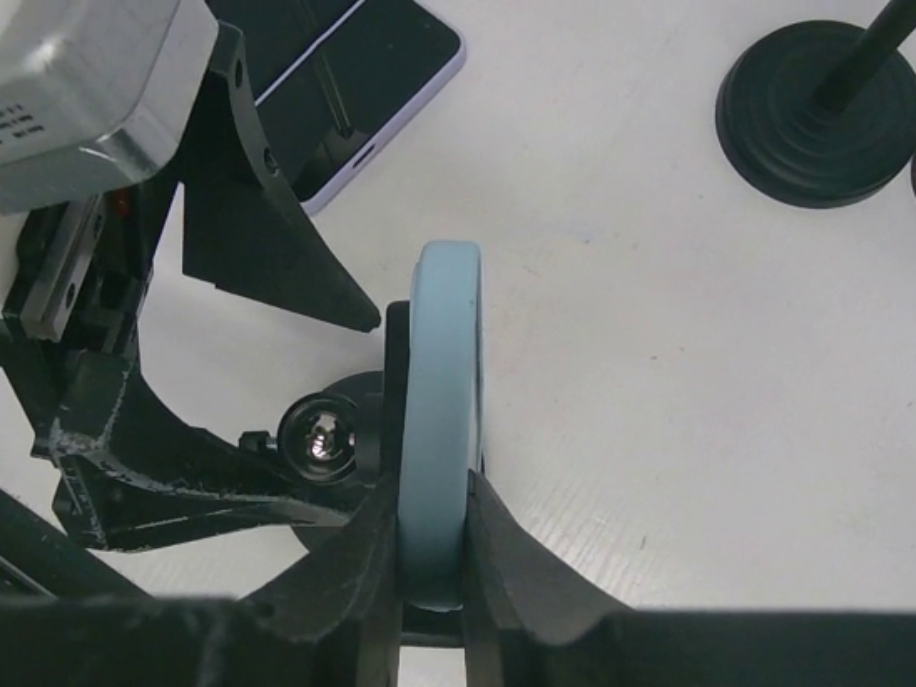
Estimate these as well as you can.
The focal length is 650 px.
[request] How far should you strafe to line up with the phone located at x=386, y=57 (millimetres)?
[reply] 30 to the left
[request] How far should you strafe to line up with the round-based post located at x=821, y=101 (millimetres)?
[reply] 216 to the right
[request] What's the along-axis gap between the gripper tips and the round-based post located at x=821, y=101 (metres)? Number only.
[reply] 0.283
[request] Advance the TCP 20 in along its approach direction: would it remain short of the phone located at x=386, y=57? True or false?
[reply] false
